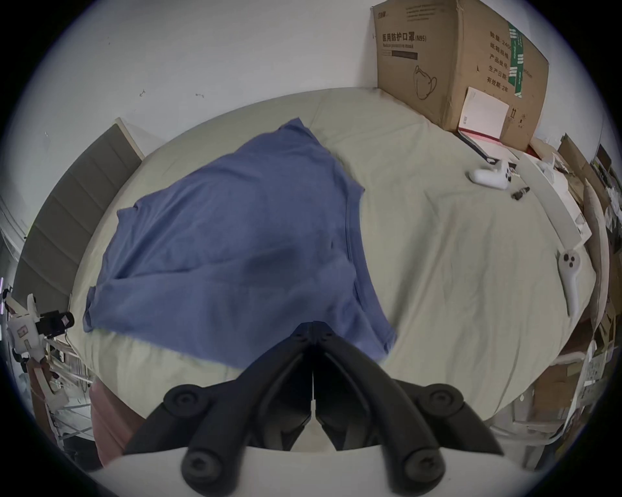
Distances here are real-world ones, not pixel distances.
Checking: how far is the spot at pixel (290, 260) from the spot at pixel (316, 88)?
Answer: Roughly 95.9cm
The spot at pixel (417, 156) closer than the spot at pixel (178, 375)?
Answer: No
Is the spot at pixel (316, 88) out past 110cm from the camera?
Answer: No
